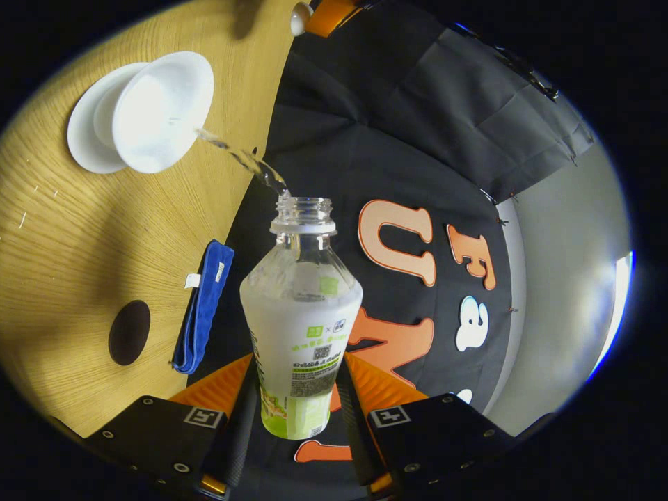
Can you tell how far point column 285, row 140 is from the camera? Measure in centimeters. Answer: 63.8cm
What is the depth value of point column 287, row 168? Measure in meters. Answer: 0.621m
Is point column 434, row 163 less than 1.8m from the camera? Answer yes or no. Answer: Yes
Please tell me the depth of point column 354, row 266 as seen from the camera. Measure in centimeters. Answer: 58.5cm
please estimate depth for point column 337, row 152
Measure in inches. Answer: 27.2in
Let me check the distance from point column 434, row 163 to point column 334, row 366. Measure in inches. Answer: 41.5in
